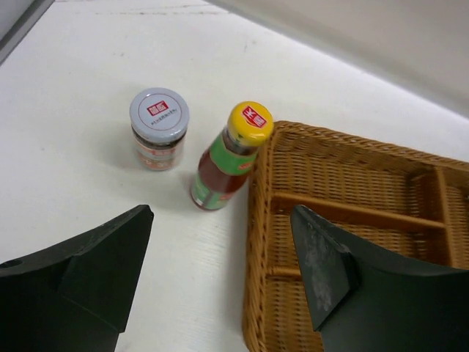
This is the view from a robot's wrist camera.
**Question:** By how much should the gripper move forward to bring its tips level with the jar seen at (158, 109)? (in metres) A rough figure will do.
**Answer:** I'd say 0.16 m.

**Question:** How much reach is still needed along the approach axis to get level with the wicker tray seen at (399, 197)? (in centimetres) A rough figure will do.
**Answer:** 18 cm or so.

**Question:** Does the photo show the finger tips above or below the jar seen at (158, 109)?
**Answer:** In the photo, the finger tips are below the jar seen at (158, 109).

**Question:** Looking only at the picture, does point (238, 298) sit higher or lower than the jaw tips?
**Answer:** Point (238, 298) is lower in the picture.

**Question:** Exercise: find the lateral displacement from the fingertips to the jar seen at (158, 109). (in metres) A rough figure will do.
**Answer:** 0.07 m left.

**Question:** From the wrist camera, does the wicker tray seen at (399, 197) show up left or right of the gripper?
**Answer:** Easy: right.

